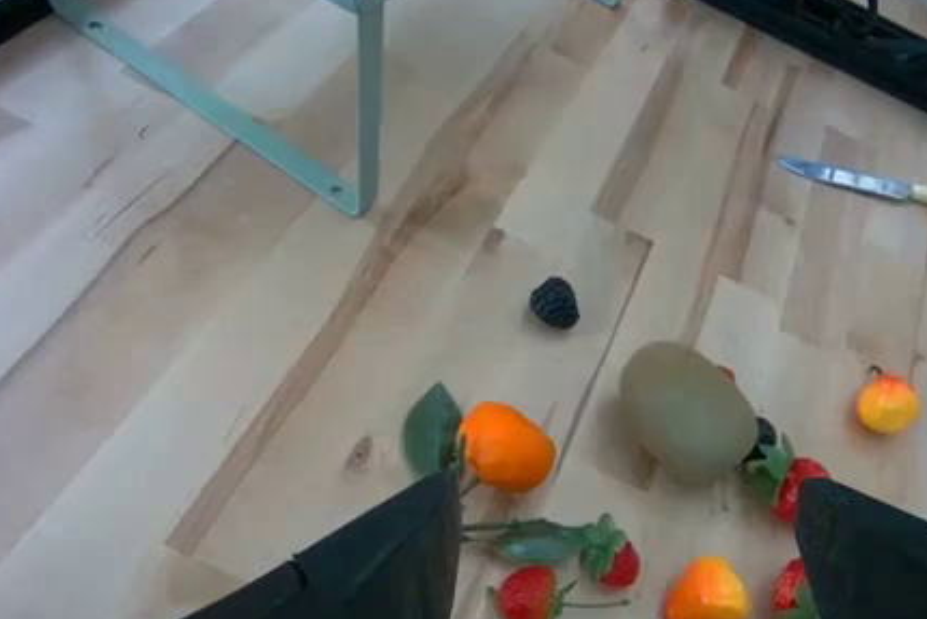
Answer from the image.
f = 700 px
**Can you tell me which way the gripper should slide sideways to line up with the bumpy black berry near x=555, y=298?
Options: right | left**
left

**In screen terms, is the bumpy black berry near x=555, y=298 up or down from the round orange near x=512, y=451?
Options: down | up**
up

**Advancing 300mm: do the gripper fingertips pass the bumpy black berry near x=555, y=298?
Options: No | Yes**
Yes

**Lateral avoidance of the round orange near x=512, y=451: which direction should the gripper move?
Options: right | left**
right

